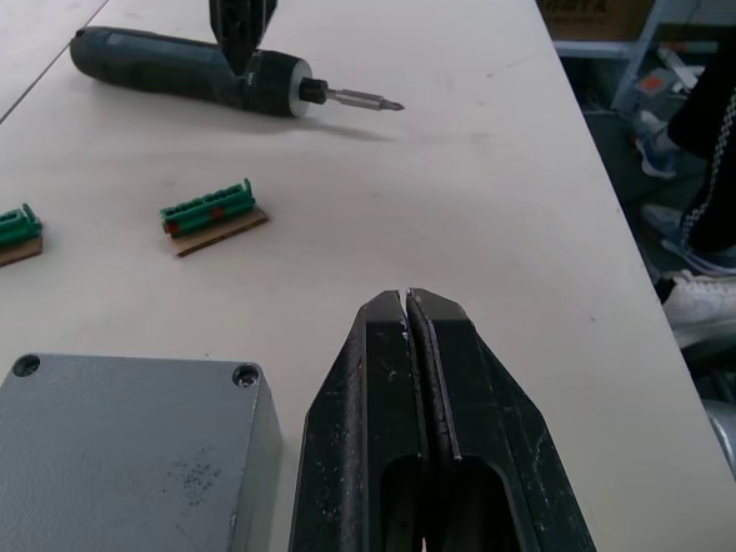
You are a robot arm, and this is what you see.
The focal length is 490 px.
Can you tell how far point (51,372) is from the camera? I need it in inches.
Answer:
I'd say 5.7 inches.
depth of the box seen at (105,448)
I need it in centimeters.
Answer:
It's roughly 13.2 centimeters from the lens.
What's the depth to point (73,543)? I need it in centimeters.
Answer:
11.8 centimeters from the camera.
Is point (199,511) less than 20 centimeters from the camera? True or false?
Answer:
true
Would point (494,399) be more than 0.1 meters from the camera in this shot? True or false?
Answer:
false
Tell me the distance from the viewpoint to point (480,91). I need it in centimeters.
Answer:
Approximately 36.3 centimeters.
